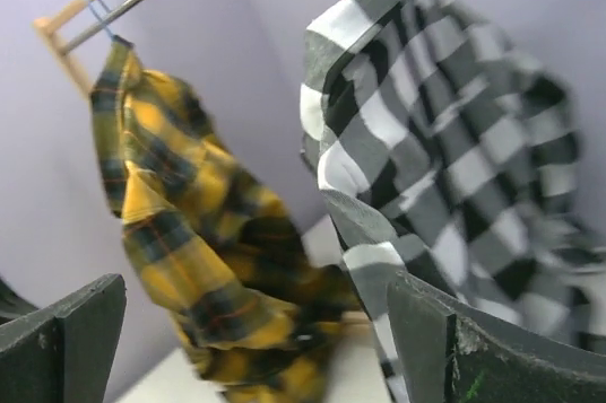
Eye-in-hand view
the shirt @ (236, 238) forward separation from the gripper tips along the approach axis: 0.261 m
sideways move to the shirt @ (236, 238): left: 0.026 m
